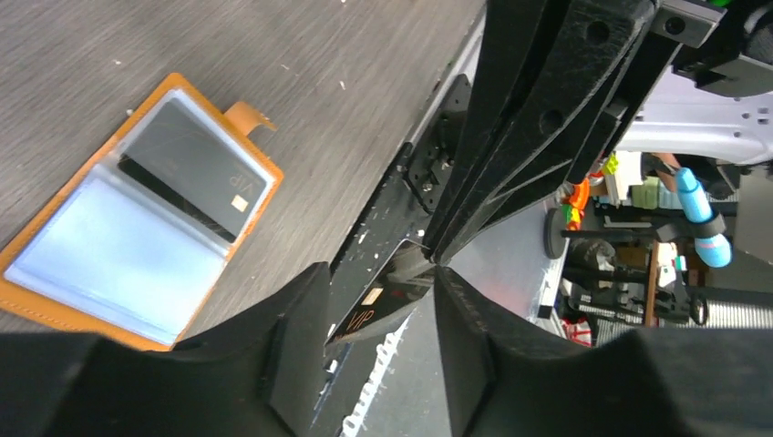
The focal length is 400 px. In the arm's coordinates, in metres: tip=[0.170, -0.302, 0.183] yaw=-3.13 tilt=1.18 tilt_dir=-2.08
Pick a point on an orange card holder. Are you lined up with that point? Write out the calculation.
Orange card holder: pixel (114, 261)
Where the gripper would land if it went straight down: (189, 257)
Offset right in the image ~ -0.041 m
Offset up in the image ~ -0.002 m
Image right, in the arm's axes = (cos(yaw), sin(yaw)) = (cos(-3.13), sin(-3.13)) = (-1.000, -0.012)
Image up, in the arm's axes = (-sin(yaw), cos(yaw)) = (0.012, -1.000)
Move = offset right * image right + offset up * image up = -0.041 * (-1.000, -0.012) + (-0.002) * (0.012, -1.000) = (0.041, 0.002) m
Goal = tip + move = (0.170, -0.302) + (0.041, 0.002) = (0.211, -0.300) m
Distance to move = sqrt(0.041**2 + 0.002**2) = 0.041 m
Lined up (within 0.02 m)? 0.041 >= 0.02, so no
